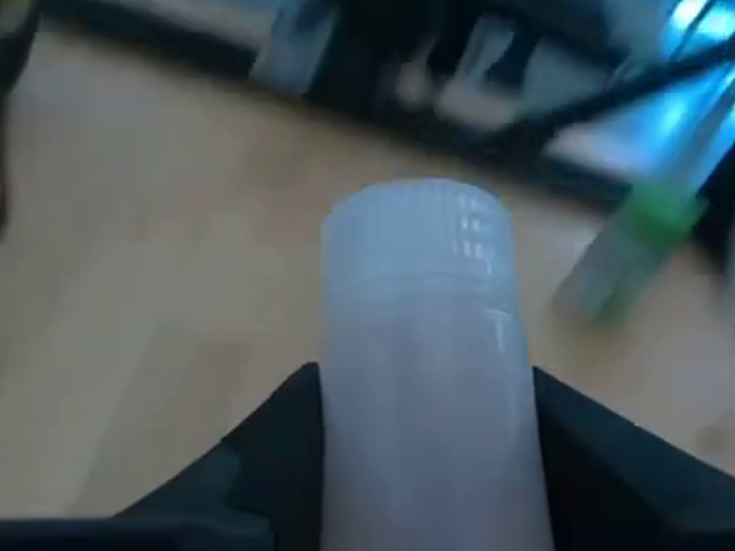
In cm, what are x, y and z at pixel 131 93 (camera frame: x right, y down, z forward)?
(-17.9, -13.8, 46.6)

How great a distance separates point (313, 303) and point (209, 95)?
241mm

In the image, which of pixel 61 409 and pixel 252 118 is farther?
pixel 252 118

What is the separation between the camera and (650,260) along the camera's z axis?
39.8 centimetres

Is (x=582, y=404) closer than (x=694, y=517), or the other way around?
(x=694, y=517)

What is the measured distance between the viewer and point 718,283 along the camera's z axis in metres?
0.531

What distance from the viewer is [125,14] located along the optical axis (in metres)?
0.539

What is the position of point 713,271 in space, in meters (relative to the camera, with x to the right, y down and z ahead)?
(0.309, -0.003, 0.545)

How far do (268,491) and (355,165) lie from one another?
17.27 inches

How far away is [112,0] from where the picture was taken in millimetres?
550

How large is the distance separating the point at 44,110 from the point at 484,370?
425 millimetres

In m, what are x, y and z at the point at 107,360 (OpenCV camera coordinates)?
(-0.120, 0.039, 0.282)

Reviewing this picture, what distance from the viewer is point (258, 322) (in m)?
0.329

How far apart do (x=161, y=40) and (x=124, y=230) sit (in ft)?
0.802

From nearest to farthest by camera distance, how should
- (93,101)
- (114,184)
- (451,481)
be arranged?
1. (451,481)
2. (114,184)
3. (93,101)

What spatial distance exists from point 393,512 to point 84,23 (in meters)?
0.556

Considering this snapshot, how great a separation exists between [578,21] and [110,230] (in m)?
0.782

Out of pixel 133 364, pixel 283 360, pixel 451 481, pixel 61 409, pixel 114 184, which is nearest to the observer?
pixel 451 481

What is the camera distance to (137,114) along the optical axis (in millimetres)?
448

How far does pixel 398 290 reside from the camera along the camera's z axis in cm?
9.1

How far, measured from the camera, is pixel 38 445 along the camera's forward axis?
0.241 m

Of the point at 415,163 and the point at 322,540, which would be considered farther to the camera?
the point at 415,163

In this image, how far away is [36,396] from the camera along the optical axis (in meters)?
0.258
